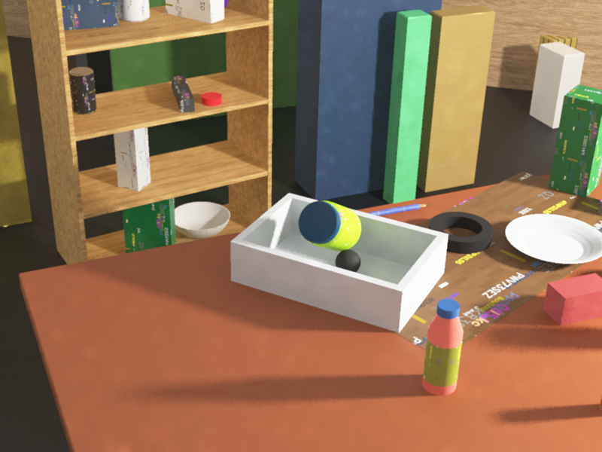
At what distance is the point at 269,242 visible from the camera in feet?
5.245

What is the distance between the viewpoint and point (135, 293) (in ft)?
4.898

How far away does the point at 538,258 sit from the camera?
1576 mm

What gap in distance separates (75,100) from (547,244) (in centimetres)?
147.9

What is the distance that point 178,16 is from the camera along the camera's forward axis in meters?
2.652

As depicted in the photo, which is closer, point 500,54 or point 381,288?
point 381,288

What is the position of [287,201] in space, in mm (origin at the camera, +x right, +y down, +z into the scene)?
(-24, -43, 1623)

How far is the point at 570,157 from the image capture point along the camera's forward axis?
1812 millimetres

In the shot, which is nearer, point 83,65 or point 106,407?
point 106,407

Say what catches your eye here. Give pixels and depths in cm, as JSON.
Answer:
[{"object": "plate", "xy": [555, 239], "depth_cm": 167.2}, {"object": "box", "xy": [579, 143], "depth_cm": 179.0}]

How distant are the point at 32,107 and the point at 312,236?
109.83 inches

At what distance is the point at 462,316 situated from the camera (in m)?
1.455

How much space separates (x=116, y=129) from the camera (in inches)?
99.78

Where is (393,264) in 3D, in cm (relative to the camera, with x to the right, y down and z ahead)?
(15.8, 6.5, 158.5)

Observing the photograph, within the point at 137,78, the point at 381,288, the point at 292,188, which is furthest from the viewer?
the point at 137,78

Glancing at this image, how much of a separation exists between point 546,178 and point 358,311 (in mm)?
671

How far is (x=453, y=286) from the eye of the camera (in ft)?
5.026

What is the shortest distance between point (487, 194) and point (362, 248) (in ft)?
1.171
